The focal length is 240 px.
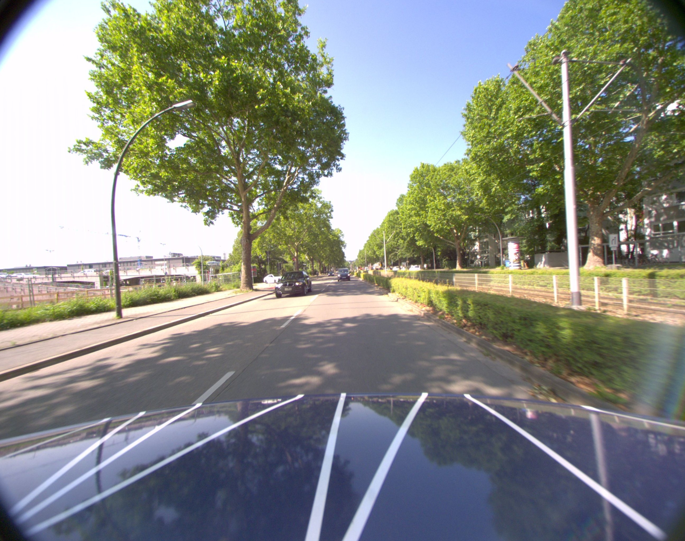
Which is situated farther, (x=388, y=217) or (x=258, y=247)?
(x=388, y=217)

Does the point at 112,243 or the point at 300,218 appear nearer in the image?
the point at 112,243

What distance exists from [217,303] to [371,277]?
14.9m

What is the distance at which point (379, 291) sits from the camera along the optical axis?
1714cm

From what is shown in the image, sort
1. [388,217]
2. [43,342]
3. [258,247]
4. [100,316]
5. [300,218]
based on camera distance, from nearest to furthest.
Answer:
1. [43,342]
2. [100,316]
3. [300,218]
4. [258,247]
5. [388,217]

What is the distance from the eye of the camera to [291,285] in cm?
1551

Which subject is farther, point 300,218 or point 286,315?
point 300,218

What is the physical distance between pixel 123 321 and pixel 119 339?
3.26 m

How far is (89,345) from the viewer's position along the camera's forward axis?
6.39m

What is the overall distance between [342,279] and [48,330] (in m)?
27.2

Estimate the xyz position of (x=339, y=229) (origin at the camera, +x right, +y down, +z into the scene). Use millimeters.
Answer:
(-1409, -13091, 71717)

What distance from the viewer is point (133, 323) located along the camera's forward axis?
9.12m

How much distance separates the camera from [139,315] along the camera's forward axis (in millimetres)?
11102

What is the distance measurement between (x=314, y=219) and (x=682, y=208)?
42.4 m

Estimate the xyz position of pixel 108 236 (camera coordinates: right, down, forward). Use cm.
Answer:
(-892, -138, 913)

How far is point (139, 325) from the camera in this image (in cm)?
886

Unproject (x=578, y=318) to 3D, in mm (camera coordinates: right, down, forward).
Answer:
(6480, 1238, 6632)

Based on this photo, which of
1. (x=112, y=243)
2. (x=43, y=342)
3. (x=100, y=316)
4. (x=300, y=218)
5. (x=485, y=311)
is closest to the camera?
(x=485, y=311)

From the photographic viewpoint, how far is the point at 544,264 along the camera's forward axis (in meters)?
30.4

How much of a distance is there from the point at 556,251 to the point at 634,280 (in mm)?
30862

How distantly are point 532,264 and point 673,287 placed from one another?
2928 centimetres

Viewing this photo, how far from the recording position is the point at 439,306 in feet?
22.5

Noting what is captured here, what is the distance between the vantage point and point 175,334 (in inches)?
301
